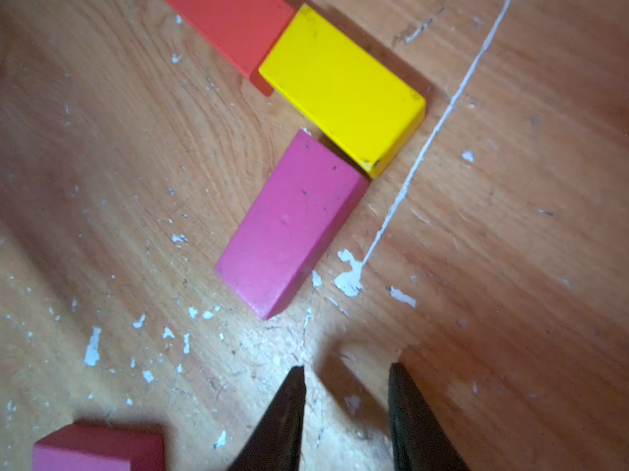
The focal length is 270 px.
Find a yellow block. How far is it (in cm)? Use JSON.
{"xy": [362, 105], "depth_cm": 9.0}
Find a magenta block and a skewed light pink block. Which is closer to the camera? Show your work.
Magenta block: pixel (81, 447), depth ≈ 12.0 cm
Skewed light pink block: pixel (312, 192), depth ≈ 9.2 cm
Depths: 9.2 < 12.0
Answer: skewed light pink block
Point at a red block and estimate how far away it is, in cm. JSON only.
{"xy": [241, 26], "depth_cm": 10.5}
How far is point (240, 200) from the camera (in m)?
0.119
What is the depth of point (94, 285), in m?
0.141
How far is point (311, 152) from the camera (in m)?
0.093
